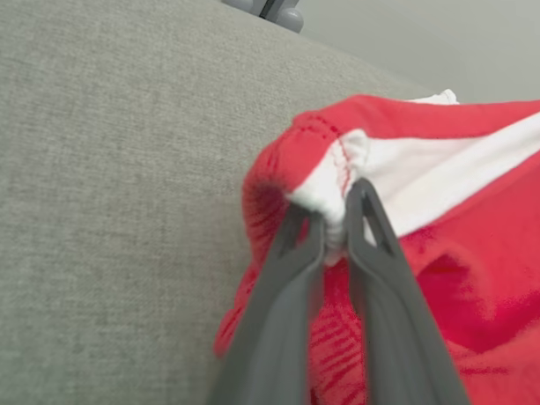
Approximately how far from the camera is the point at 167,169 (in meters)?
0.165

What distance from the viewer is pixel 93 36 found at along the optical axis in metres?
0.192

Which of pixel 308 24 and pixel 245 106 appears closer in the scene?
pixel 245 106

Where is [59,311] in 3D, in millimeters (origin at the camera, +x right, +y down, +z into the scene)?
(-54, 28, 125)

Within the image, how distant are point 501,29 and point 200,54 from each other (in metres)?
0.610

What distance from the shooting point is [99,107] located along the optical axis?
6.64 inches

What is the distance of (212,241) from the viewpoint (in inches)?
6.10

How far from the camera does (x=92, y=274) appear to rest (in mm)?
133

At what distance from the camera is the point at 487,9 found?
1.940ft

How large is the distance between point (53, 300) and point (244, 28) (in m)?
0.185

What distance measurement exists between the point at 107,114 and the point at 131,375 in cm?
9.3

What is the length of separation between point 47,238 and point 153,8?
0.143 m

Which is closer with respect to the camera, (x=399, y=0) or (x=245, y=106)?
(x=245, y=106)

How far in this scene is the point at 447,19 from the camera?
0.605 meters

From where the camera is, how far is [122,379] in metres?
0.121

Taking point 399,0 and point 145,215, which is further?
point 399,0

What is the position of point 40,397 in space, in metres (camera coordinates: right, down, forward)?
(-0.053, 0.045, 0.113)
